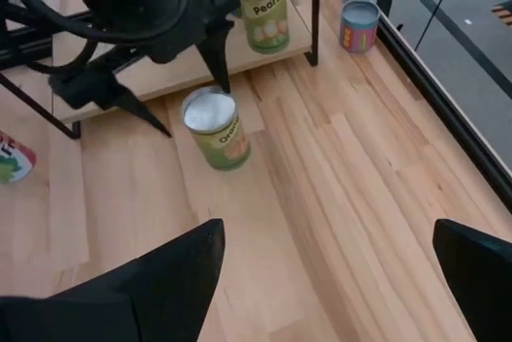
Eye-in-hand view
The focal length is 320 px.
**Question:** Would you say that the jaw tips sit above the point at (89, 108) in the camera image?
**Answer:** no

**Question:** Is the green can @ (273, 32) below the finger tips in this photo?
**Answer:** no

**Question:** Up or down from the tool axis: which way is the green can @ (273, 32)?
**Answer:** up

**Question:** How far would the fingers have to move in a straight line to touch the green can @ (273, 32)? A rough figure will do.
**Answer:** 42 centimeters

